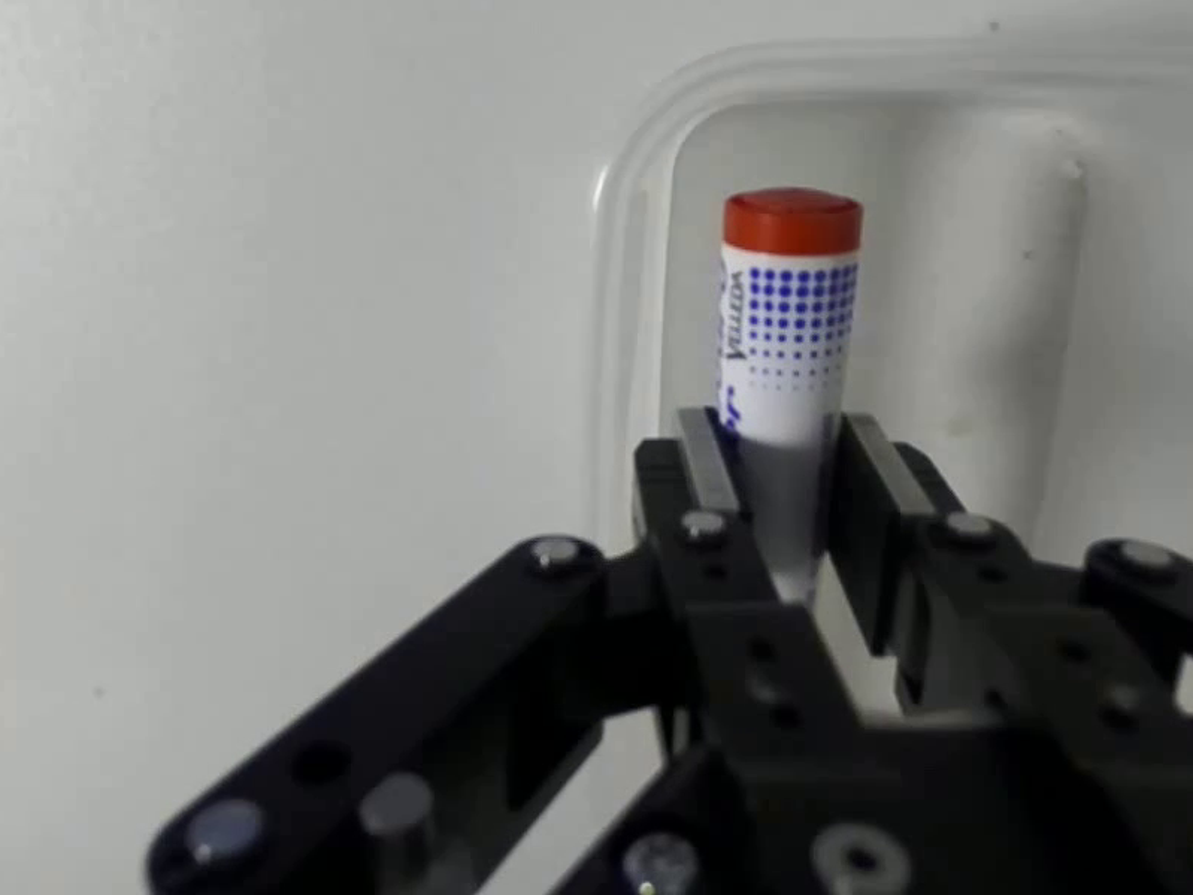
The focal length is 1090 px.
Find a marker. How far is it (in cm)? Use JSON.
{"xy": [792, 227], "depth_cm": 15.0}
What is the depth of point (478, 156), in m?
0.222
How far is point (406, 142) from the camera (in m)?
0.222
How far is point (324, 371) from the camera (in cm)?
23.9
